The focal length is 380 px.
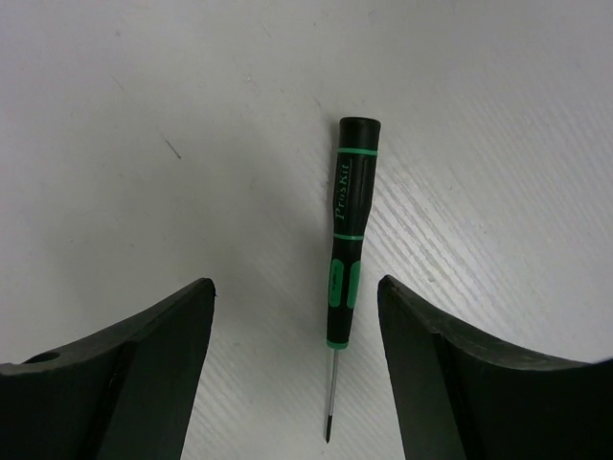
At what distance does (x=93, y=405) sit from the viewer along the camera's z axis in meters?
0.07

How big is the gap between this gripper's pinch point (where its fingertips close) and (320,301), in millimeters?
25

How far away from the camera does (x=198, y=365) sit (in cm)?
12.5

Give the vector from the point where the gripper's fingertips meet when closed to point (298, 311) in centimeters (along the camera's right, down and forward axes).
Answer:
(0.1, 1.6, 2.0)

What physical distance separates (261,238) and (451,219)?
84 millimetres

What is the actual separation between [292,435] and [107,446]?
12.2 cm

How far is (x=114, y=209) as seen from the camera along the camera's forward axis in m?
0.16

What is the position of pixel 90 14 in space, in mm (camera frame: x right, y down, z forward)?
(-88, -88, 152)

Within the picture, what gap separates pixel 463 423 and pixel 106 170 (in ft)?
0.52

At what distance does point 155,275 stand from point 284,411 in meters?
0.09

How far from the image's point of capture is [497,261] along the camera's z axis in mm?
169

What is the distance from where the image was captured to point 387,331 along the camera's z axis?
0.13m

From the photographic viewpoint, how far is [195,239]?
164 millimetres

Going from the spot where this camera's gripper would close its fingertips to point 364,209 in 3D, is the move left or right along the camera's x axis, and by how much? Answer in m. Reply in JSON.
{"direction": "right", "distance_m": 0.028}

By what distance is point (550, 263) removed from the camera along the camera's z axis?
0.559 ft

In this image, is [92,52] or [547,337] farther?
[547,337]

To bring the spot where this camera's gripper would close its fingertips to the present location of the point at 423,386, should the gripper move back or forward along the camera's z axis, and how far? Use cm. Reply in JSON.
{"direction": "back", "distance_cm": 6.1}

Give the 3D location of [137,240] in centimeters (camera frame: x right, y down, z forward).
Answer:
(-7.4, 0.3, 16.3)

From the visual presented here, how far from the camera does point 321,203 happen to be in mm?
164

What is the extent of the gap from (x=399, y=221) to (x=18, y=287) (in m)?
0.17

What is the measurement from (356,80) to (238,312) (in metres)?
0.11

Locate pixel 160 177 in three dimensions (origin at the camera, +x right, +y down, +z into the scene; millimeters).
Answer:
(-63, -23, 160)

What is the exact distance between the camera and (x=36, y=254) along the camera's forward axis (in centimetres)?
16.2
